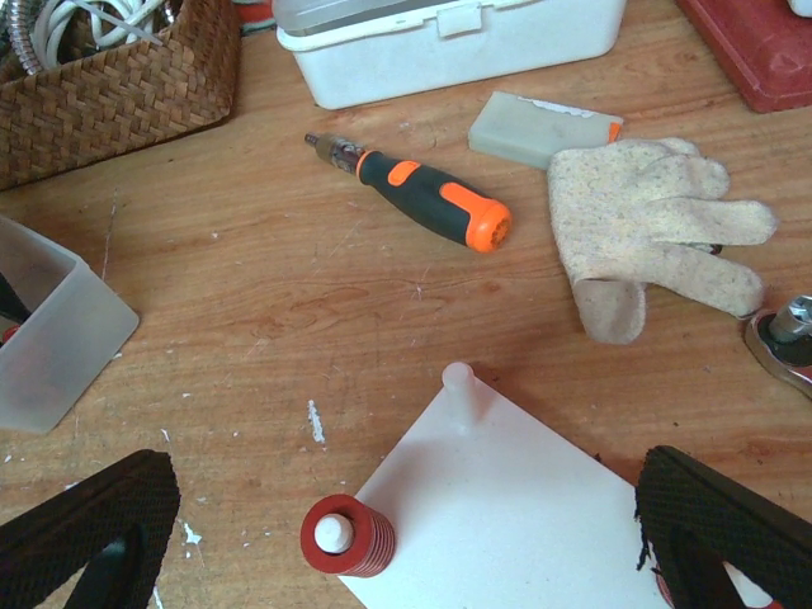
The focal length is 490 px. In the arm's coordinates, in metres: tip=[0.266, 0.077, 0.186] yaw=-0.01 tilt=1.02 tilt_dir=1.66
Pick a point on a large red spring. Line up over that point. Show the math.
Large red spring: pixel (348, 539)
Spot straight below the gripper: (464, 545)
Offset right in the image ~ -0.041 m
Offset up in the image ~ -0.002 m
Image right, in the arm's axes = (cos(yaw), sin(yaw)) = (cos(-0.01), sin(-0.01)) = (1.000, -0.010)
Image up, in the arm's axes = (-sin(yaw), cos(yaw)) = (0.010, 1.000)
Move = offset right * image right + offset up * image up = -0.041 * (1.000, -0.010) + (-0.002) * (0.010, 1.000) = (-0.041, -0.002) m
Target = tip + move = (0.266, 0.077) + (-0.041, -0.002) = (0.225, 0.075) m
Distance to move = sqrt((-0.041)**2 + (-0.002)**2) = 0.041 m
Lined up before the move (within 0.02 m)? 0.041 >= 0.02, so no
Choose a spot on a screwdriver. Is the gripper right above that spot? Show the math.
Screwdriver: pixel (444, 203)
Spot straight below the gripper: (464, 545)
Offset right in the image ~ 0.000 m
Offset up in the image ~ 0.190 m
Image right, in the arm's axes = (cos(yaw), sin(yaw)) = (cos(-0.01), sin(-0.01)) = (1.000, -0.010)
Image up, in the arm's axes = (-sin(yaw), cos(yaw)) = (0.010, 1.000)
Move = offset right * image right + offset up * image up = 0.000 * (1.000, -0.010) + 0.190 * (0.010, 1.000) = (0.002, 0.190) m
Target = tip + move = (0.266, 0.077) + (0.002, 0.190) = (0.268, 0.267) m
Distance to move = sqrt(0.002**2 + 0.190**2) = 0.190 m
Lined up (within 0.02 m)? 0.190 >= 0.02, so no
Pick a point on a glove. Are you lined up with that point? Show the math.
Glove: pixel (636, 208)
Spot straight below the gripper: (464, 545)
Offset right in the image ~ 0.115 m
Offset up in the image ~ 0.182 m
Image right, in the arm's axes = (cos(yaw), sin(yaw)) = (cos(-0.01), sin(-0.01)) = (1.000, -0.010)
Image up, in the arm's axes = (-sin(yaw), cos(yaw)) = (0.010, 1.000)
Move = offset right * image right + offset up * image up = 0.115 * (1.000, -0.010) + 0.182 * (0.010, 1.000) = (0.117, 0.181) m
Target = tip + move = (0.266, 0.077) + (0.117, 0.181) = (0.383, 0.258) m
Distance to move = sqrt(0.117**2 + 0.181**2) = 0.216 m
Lined up (within 0.02 m)? 0.216 >= 0.02, so no
